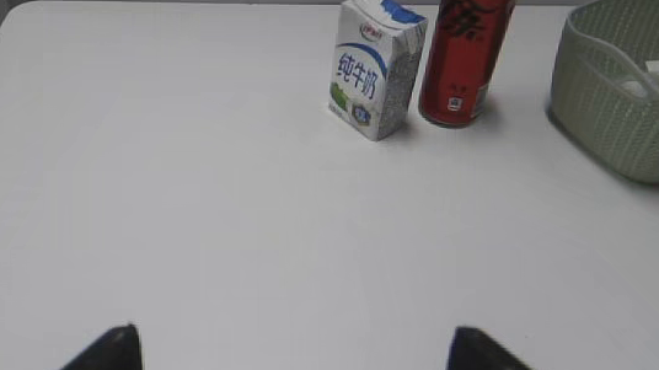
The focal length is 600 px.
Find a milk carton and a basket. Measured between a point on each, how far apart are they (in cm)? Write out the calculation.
Milk carton: pixel (381, 33), depth: about 44.2 cm
Basket: pixel (607, 101), depth: about 45.9 cm
Difference across the image: about 17.9 cm
Depth difference = 45.9 - 44.2 = 1.7 cm
Total distance = sqrt(difference across the image^2 + depth difference^2) = sqrt(17.9^2 + 1.7^2) = 18.0 cm
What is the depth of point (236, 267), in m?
0.416
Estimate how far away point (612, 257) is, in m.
0.421
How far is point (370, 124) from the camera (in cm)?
50.0
